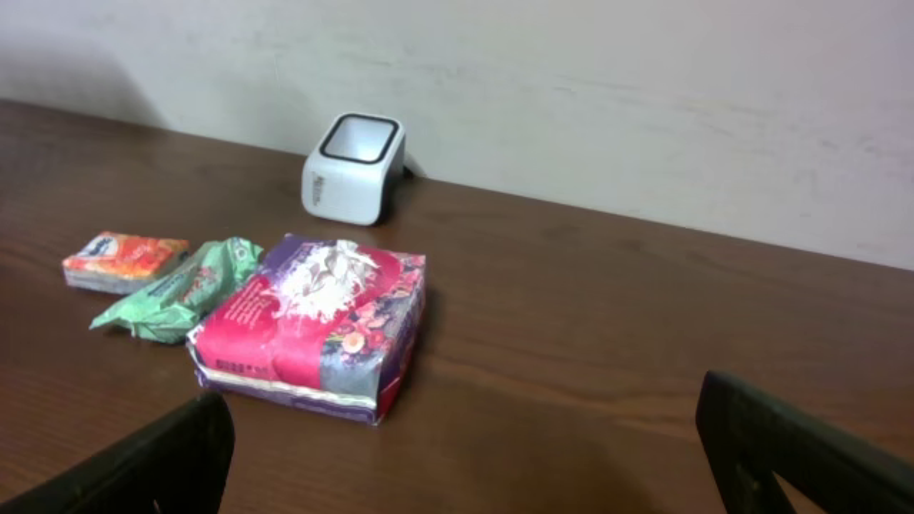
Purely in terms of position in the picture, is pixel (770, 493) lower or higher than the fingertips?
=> lower
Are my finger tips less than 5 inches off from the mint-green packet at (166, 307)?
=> no
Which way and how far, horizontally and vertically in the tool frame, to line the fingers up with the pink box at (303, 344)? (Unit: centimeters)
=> 8.6 centimeters left / 8.5 centimeters down
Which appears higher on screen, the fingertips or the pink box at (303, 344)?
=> the pink box at (303, 344)
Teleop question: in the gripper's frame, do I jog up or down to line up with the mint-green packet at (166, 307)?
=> down
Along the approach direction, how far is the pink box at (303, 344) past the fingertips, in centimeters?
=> 14.6 centimeters
